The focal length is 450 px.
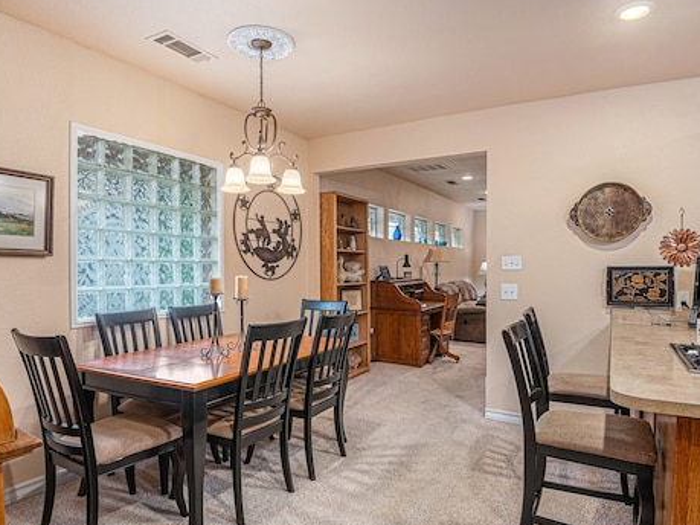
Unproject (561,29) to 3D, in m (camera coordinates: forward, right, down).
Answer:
(2.53, 1.17, -1.29)

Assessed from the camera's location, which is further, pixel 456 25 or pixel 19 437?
pixel 456 25

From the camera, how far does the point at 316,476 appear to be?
2697 mm

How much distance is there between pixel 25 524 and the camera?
2200 mm

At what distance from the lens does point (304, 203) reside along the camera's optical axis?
4708 millimetres

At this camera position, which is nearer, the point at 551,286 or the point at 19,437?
the point at 19,437

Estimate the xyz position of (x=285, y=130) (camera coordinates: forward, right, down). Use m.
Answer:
(4.43, -0.63, -1.29)

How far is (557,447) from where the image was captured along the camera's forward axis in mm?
1823

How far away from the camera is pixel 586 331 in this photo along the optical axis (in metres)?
3.48

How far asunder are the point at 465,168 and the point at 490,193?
276 centimetres

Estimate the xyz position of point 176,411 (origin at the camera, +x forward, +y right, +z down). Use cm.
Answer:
(250, -96, 82)

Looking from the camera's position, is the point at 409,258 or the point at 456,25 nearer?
the point at 456,25

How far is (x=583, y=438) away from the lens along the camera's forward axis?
182cm

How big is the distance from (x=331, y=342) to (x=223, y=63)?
1934 mm

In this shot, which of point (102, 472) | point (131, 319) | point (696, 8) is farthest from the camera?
point (131, 319)

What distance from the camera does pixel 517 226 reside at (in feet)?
12.3

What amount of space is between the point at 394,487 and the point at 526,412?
107 centimetres

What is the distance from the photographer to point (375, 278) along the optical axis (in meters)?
6.06

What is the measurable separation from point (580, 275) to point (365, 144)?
2.27 metres

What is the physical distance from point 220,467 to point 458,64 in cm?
299

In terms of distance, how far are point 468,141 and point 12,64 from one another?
3219 millimetres

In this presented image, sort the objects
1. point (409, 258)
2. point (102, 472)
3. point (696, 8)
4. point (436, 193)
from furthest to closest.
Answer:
point (436, 193) → point (409, 258) → point (696, 8) → point (102, 472)

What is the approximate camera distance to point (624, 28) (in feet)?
8.26
